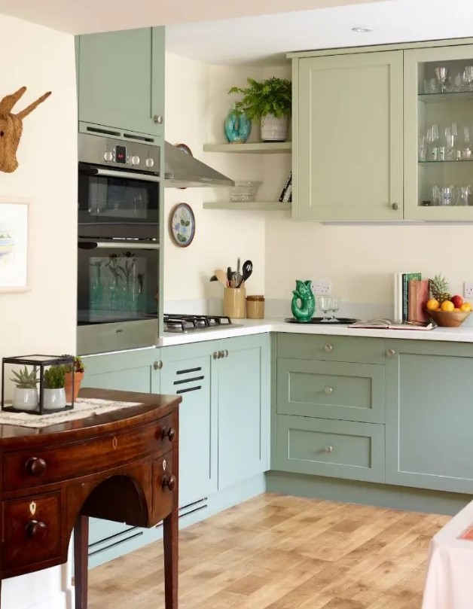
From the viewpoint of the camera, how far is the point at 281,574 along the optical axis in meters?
3.77

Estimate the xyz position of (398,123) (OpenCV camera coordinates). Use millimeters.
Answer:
(843, -943, 4879)

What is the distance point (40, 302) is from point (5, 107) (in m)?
0.68

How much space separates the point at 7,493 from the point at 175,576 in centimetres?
84

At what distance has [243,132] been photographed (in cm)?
535

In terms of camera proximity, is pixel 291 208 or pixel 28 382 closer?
pixel 28 382

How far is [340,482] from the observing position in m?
4.95

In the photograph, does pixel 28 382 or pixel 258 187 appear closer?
pixel 28 382

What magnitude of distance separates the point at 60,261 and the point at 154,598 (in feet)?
4.29

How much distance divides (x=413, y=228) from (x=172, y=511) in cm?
268

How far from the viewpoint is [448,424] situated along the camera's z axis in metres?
4.61

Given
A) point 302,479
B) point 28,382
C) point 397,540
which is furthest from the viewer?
point 302,479

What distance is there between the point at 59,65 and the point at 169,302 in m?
2.00

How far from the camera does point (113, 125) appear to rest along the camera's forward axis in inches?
149

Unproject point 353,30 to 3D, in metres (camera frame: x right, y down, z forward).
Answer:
(0.58, -1.35, 4.61)

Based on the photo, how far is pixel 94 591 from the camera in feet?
11.7

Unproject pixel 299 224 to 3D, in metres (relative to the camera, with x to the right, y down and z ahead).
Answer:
(0.38, -0.48, 5.58)

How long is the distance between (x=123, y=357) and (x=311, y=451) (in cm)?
151

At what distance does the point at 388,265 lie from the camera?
5324 millimetres

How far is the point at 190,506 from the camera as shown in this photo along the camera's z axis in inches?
175

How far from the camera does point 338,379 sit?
4871mm

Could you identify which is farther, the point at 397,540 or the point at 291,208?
the point at 291,208

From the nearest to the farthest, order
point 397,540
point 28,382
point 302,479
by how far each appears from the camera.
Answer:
point 28,382 → point 397,540 → point 302,479
